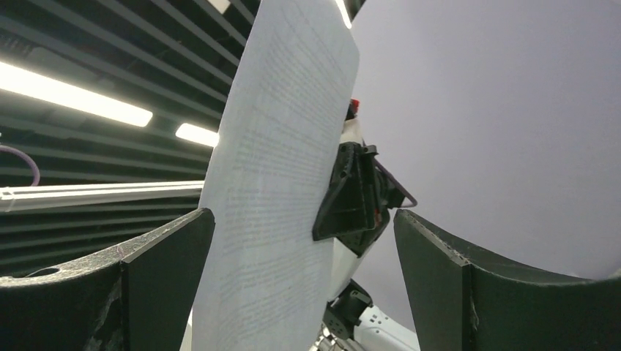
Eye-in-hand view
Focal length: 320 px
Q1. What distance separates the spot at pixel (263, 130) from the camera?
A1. 8.1 in

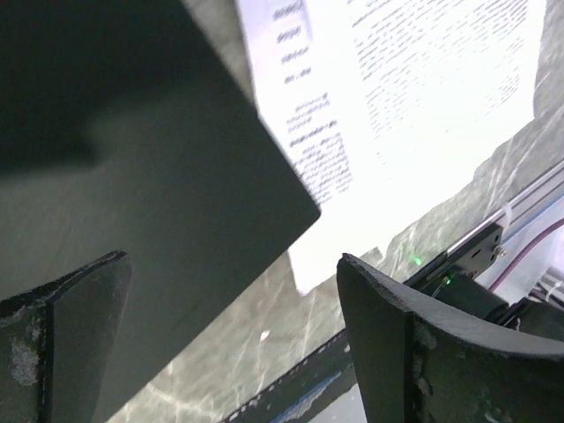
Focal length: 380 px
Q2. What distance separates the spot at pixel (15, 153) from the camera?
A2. 5.9 in

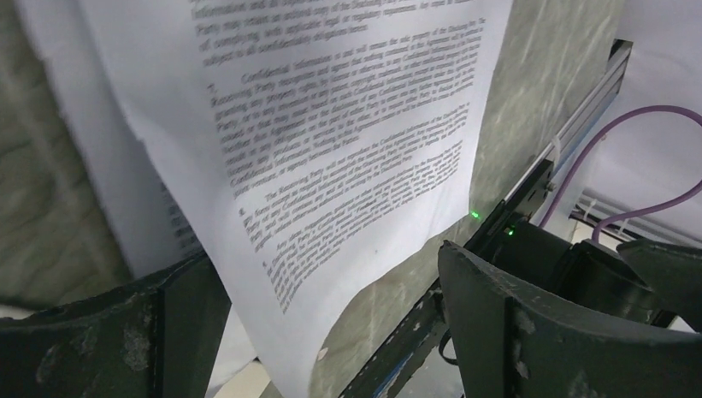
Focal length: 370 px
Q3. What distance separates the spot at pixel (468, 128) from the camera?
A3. 9.6 in

